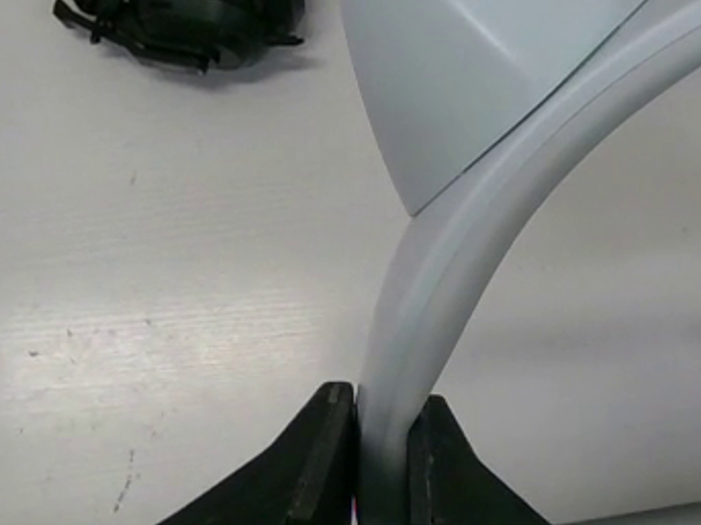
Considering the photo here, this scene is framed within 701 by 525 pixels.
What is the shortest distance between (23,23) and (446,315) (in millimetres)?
533

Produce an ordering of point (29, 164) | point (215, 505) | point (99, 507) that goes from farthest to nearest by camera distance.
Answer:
1. point (29, 164)
2. point (99, 507)
3. point (215, 505)

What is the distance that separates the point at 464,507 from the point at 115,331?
0.484 metres

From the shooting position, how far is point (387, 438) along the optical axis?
0.421 ft

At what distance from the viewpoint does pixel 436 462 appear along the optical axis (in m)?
0.103

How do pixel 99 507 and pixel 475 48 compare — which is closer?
pixel 475 48

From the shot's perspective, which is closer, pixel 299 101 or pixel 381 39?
pixel 381 39

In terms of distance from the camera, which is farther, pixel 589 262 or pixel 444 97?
pixel 589 262

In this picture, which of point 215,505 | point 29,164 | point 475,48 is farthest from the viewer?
point 29,164

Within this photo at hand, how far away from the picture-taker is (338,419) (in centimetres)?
12.5

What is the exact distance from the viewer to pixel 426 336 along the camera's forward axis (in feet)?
0.408

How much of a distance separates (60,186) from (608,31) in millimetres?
498

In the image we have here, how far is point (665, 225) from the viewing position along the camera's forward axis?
1.874ft

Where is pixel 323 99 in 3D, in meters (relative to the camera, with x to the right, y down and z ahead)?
(-0.017, -0.114, 0.574)

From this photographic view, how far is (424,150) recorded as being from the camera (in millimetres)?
127

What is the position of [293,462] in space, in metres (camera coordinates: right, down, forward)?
(-0.007, 0.026, 0.104)

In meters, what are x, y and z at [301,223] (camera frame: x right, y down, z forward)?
(-0.032, -0.026, 0.559)

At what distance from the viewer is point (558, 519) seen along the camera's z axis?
53.3cm

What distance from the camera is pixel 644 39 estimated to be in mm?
108

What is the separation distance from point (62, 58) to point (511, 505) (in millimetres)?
551

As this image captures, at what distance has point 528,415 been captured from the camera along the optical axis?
54.4cm

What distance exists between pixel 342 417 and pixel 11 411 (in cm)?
46.1

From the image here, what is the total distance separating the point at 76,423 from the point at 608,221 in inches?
15.32
